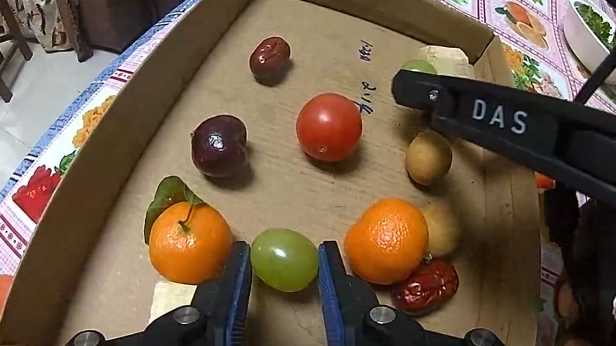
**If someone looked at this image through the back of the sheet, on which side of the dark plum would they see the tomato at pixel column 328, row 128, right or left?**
Left

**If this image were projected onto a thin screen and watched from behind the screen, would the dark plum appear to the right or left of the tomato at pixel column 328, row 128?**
Right

